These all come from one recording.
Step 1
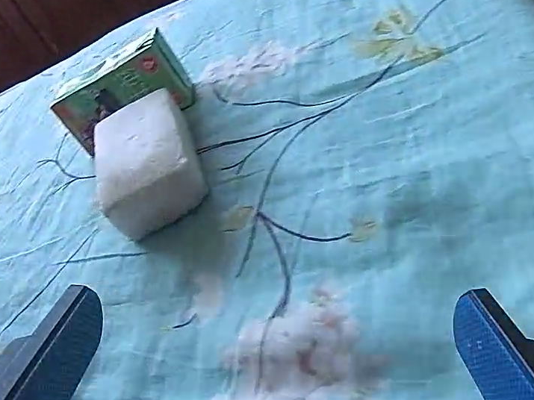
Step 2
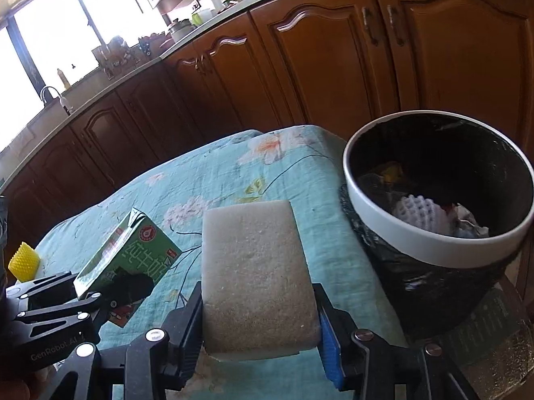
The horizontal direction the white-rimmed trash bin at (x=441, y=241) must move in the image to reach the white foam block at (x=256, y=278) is left.
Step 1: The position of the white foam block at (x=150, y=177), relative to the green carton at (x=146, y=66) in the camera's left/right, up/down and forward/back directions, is 2 centimetres to the right, 6 centimetres down and 7 centimetres back.
